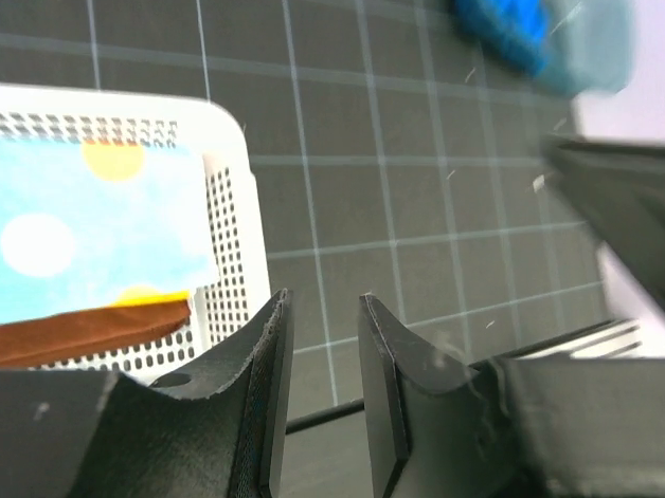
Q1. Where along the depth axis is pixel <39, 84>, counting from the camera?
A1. 15 inches

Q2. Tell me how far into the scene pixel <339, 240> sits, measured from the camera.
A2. 20 inches

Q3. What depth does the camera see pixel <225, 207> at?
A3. 14 inches

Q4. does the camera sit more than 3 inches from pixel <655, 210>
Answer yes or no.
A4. yes

